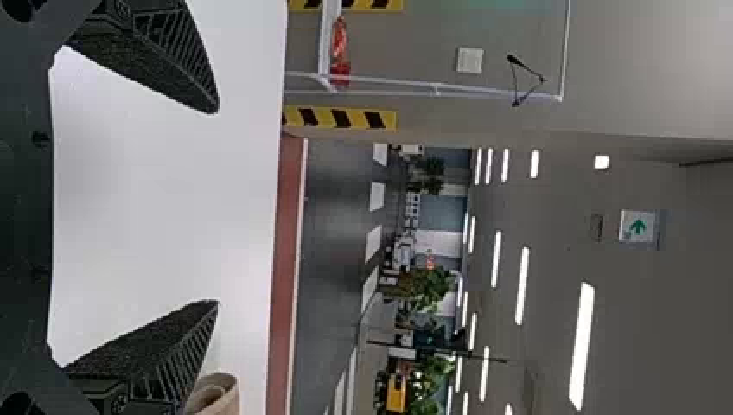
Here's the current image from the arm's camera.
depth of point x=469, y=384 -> 9.268 m
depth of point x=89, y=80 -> 0.223 m
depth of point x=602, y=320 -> 3.390 m
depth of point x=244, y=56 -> 0.396 m
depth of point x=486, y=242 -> 9.624 m
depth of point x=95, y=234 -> 0.238 m
